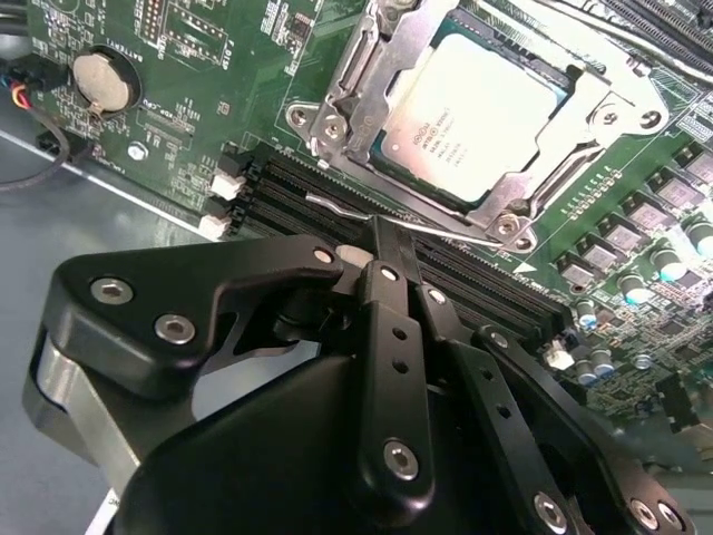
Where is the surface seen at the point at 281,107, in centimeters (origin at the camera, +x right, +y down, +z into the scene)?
(-2.6, -5.5, 15.3)

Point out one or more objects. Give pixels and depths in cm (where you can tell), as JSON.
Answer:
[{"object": "thin wire lever", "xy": [401, 223]}, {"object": "cpu", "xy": [474, 112], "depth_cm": 13.3}, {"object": "coin battery", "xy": [98, 78], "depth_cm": 15.2}, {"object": "green motherboard", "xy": [191, 46], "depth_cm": 14.5}, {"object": "socket", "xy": [335, 100], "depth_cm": 14.3}]

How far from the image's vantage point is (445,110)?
0.443 feet

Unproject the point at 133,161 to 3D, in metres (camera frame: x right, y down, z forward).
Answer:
(-0.091, -0.043, 0.180)

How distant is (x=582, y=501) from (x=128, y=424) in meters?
0.084

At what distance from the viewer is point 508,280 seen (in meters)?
0.181

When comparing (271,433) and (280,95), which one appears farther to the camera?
(280,95)

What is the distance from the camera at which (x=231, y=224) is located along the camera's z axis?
17.7cm

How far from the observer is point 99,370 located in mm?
68

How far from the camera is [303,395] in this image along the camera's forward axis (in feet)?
0.249

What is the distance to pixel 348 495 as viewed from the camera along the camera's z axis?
0.062m

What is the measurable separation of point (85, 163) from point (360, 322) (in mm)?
151

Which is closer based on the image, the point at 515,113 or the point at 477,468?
the point at 477,468

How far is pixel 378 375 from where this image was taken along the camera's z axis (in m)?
0.077

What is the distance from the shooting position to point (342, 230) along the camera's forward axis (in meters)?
0.178

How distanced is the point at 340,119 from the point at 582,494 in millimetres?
121

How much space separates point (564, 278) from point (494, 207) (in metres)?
0.048

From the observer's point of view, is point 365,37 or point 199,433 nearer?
point 199,433
